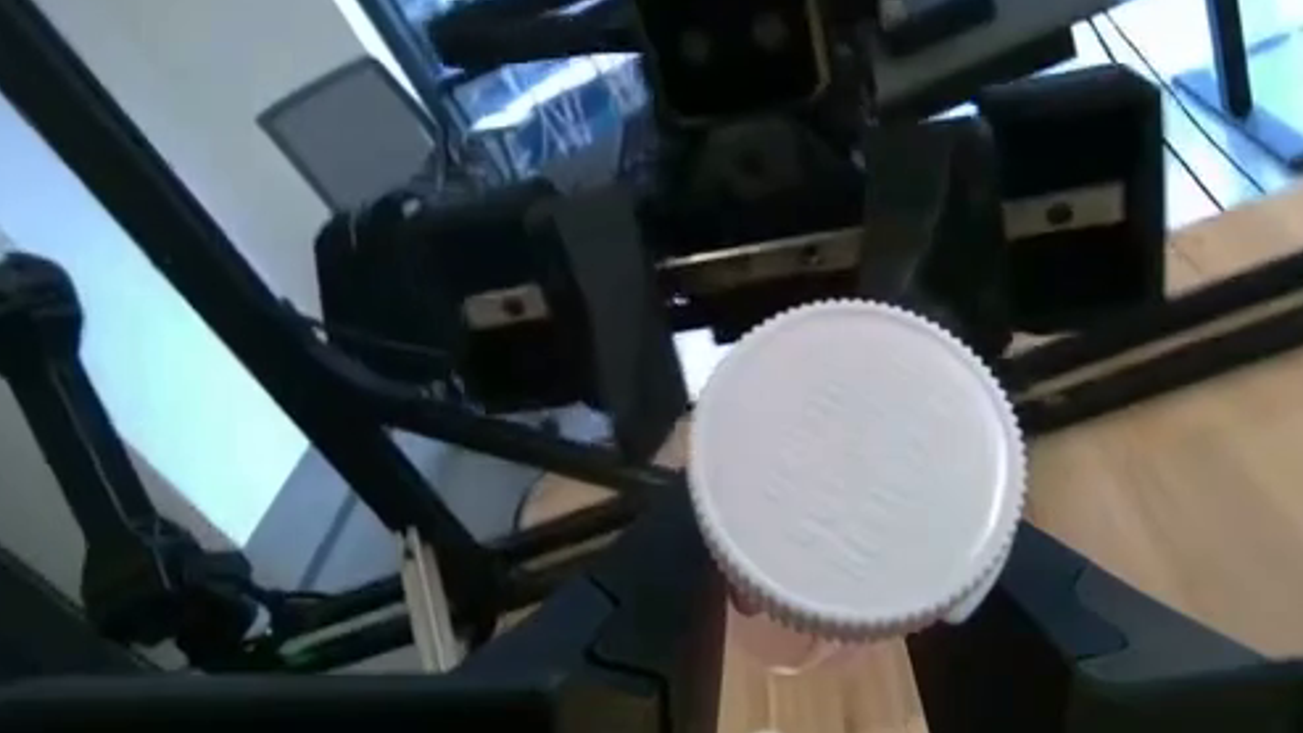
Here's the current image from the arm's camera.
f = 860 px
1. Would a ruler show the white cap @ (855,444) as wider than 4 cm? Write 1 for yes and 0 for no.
0
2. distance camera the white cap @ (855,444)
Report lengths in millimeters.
69 mm
